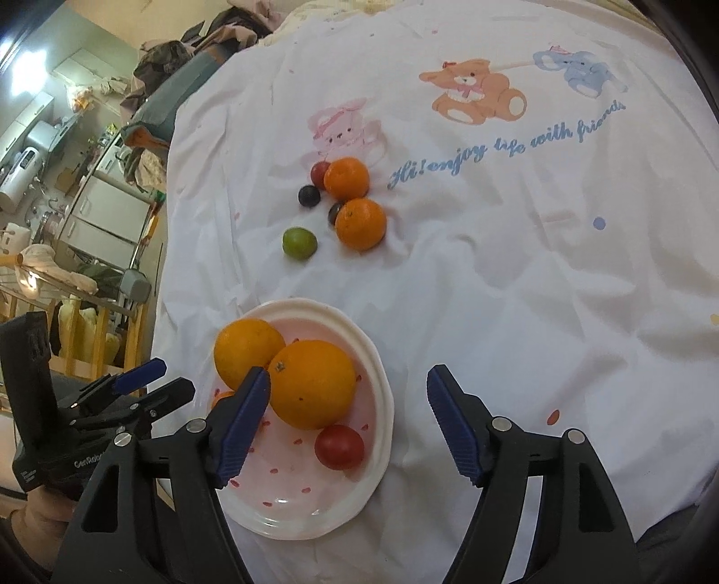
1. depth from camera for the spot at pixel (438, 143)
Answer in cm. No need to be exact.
The depth is 22cm.
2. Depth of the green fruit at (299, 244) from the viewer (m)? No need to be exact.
Around 0.25m.
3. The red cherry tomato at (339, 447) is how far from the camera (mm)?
Roughly 155mm from the viewpoint.
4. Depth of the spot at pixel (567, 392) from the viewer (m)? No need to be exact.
0.12m from the camera.
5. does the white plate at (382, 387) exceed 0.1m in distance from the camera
Yes
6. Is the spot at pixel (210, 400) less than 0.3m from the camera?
Yes
